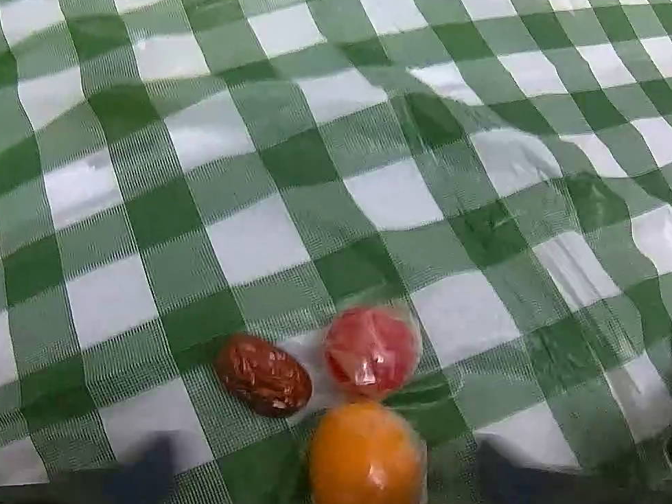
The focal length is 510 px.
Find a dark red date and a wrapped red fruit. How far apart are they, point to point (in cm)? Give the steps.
Dark red date: at (263, 375), depth ≈ 16.9 cm
Wrapped red fruit: at (372, 349), depth ≈ 16.4 cm
Gap across the image ≈ 3.7 cm
Depth gap = 16.9 − 16.4 = 0.5 cm
Total distance = √(gap across the image² + depth gap²) = √(3.7² + 0.5²) = 3.7 cm
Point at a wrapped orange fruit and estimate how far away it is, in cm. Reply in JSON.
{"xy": [366, 464], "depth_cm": 14.4}
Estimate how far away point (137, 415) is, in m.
0.17
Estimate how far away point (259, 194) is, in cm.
20.4
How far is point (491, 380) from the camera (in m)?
0.18
